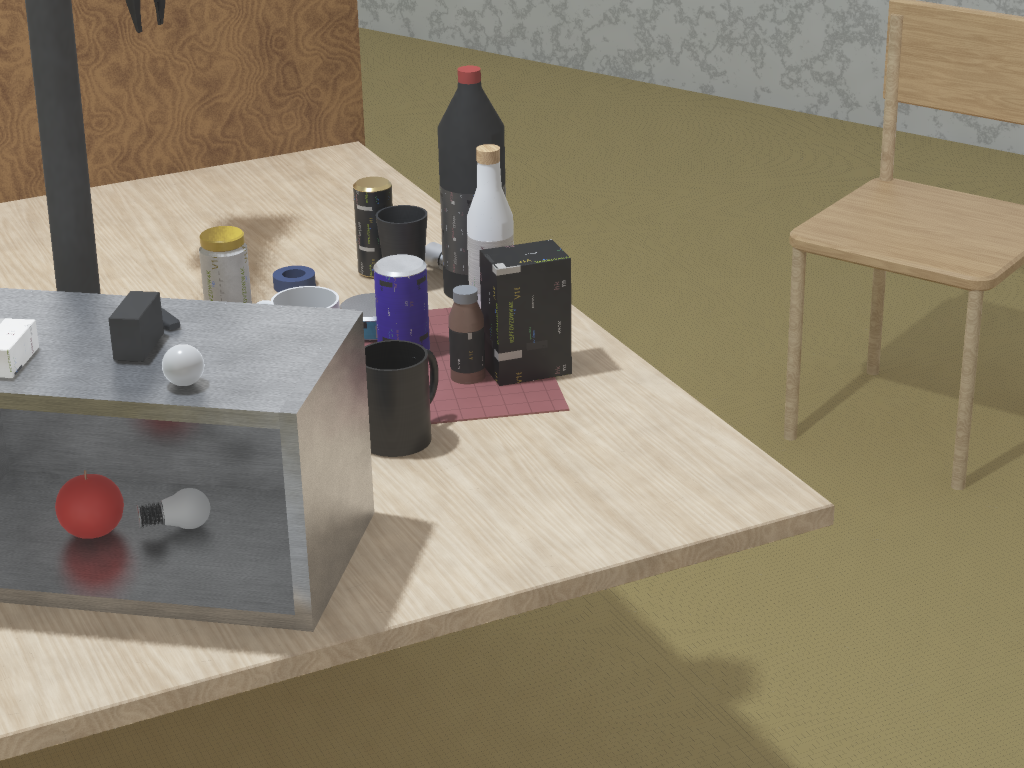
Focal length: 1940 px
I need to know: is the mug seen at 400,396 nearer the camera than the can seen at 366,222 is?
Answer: yes
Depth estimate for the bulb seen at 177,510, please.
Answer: 2.0 metres
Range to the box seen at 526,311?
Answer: 2.3 metres
